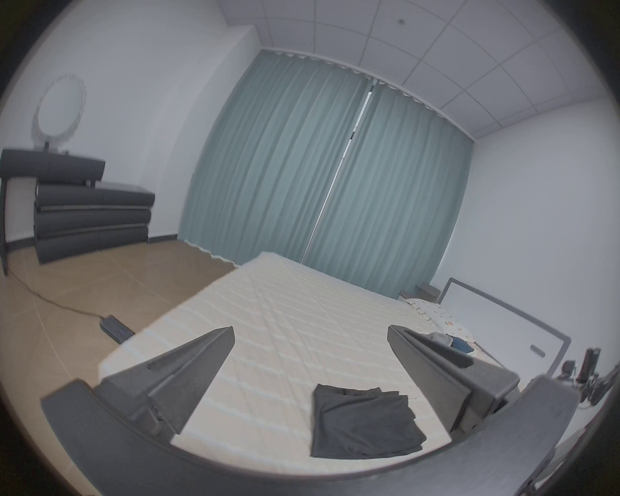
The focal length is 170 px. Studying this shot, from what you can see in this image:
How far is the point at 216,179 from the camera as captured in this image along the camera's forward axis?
1.744 metres

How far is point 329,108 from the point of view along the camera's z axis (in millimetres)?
1577

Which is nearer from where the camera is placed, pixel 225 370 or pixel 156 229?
pixel 225 370

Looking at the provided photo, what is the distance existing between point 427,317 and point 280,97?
2.823 m

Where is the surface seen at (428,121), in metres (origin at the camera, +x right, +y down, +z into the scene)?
(1.552, -1.650, 1.543)

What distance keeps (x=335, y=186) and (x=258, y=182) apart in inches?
33.01

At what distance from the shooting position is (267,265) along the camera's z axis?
1.193m

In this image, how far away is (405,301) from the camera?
65.43 inches

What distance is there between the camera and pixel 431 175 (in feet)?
5.452

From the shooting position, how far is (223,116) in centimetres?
161.4

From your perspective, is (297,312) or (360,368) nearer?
(360,368)

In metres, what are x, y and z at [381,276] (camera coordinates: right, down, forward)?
(0.862, 0.332, 1.875)

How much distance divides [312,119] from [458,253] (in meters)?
2.307

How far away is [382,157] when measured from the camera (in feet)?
5.434

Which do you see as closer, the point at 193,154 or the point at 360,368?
the point at 360,368

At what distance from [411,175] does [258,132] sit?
1.831 metres

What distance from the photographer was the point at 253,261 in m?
1.167

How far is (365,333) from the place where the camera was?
77.0 cm

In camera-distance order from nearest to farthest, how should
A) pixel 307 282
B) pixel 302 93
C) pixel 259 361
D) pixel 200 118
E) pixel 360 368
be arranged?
pixel 259 361 < pixel 360 368 < pixel 307 282 < pixel 200 118 < pixel 302 93

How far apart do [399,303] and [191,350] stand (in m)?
1.826

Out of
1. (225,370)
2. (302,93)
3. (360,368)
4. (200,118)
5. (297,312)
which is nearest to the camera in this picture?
(225,370)

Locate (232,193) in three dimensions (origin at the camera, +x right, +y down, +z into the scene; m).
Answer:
(-0.862, -0.630, 1.764)

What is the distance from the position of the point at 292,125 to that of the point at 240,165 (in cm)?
74.7
